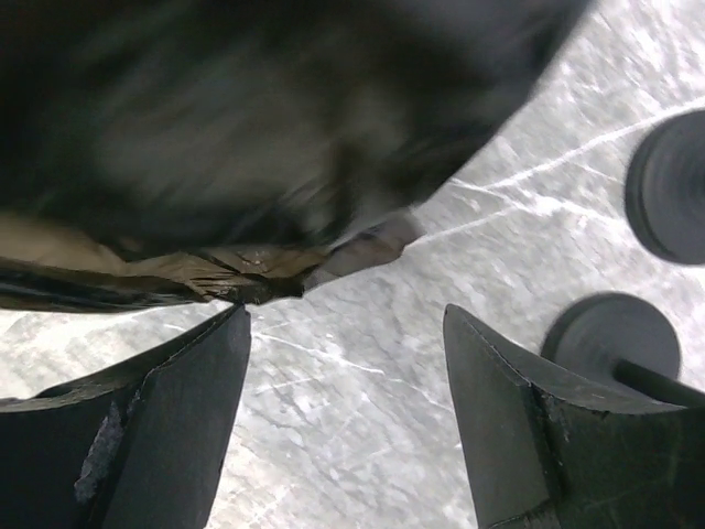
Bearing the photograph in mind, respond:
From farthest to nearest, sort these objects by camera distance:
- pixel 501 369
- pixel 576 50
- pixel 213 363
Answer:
pixel 576 50 > pixel 213 363 > pixel 501 369

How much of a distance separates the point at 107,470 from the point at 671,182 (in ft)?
1.205

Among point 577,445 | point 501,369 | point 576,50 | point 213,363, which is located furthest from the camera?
point 576,50

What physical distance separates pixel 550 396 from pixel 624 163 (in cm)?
31.0

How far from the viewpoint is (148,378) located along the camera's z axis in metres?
0.084

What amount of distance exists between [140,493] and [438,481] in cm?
29.0

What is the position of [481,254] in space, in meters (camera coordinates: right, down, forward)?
(0.087, -0.006, 0.310)

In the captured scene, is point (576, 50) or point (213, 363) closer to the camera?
point (213, 363)

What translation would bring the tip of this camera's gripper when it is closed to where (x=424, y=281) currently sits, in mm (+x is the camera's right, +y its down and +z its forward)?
(50, -5, 157)

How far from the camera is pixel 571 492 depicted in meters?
0.063

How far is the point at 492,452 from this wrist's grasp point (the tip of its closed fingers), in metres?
0.069

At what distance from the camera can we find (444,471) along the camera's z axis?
12.64 inches

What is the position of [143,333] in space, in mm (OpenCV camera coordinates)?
(-143, 47, 284)

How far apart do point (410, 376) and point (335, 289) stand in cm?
8.4

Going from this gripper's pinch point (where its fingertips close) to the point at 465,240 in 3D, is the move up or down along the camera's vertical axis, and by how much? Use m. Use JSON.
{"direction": "up", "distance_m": 0.034}

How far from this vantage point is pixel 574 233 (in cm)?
31.8

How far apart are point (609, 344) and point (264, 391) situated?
0.819ft

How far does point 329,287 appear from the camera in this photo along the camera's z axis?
297 millimetres

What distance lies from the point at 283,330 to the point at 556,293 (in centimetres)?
20.1

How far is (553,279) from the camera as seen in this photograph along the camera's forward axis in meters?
0.319

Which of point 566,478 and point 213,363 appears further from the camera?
point 213,363

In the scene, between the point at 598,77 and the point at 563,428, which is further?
the point at 598,77

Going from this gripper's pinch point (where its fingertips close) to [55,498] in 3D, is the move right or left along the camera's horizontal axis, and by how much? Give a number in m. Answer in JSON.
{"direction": "left", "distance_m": 0.037}

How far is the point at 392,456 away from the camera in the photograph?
1.032ft

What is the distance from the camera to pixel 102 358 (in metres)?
0.282

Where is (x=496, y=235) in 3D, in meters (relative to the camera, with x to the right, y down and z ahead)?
(0.097, -0.019, 0.310)

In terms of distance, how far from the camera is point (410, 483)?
318mm
